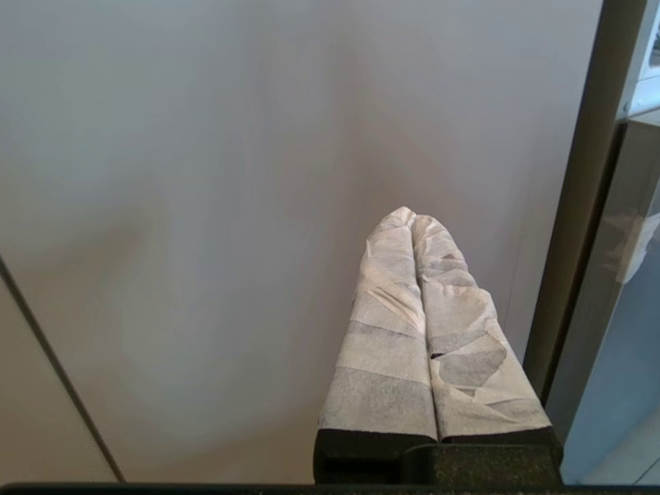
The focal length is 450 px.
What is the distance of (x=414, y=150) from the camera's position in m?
0.373

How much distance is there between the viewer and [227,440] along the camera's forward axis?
1.343ft

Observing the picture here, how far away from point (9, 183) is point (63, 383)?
14.0 cm

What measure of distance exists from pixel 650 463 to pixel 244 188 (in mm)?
1129

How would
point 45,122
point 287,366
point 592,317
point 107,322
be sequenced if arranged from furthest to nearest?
point 592,317
point 287,366
point 107,322
point 45,122

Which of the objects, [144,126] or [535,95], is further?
[535,95]

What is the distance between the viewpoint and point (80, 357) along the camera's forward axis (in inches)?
12.26

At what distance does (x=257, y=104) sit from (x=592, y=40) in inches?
14.60

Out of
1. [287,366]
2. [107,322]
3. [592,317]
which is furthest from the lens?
[592,317]

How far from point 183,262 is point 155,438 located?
0.160 m

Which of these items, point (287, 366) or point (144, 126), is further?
point (287, 366)

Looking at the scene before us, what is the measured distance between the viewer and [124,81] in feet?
0.835

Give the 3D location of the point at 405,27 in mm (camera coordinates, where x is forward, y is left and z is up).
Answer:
(322, -55, 158)

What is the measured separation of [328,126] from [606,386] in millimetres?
672

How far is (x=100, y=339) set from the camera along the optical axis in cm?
31.2

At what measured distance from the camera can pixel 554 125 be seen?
47.0 cm

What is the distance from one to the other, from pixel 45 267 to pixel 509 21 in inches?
15.23

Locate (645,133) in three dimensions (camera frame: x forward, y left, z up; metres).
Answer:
(0.470, -0.348, 0.127)

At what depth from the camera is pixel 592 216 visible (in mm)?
558

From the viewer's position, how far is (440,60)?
1.145ft

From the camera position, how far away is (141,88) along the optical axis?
0.853ft

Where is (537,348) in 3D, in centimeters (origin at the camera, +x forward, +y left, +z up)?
(69.9, -33.4, -16.4)

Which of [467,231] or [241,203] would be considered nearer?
[241,203]
